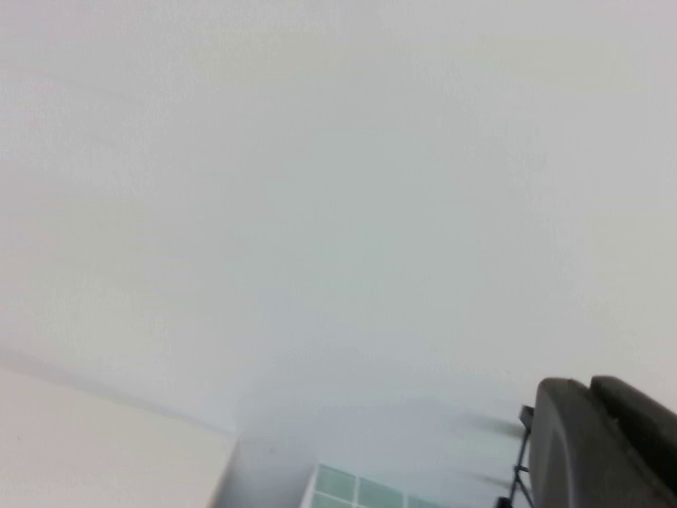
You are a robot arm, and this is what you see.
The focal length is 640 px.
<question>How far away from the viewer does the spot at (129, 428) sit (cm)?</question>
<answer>65.2 centimeters.</answer>
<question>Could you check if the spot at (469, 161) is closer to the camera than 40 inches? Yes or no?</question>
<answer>Yes.</answer>
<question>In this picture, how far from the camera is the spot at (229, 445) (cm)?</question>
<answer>67.2 centimeters.</answer>
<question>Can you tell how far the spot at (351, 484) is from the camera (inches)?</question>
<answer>25.6 inches.</answer>
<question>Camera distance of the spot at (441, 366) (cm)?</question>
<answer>61.5 centimeters.</answer>
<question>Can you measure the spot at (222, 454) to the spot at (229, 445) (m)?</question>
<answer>0.023 meters.</answer>
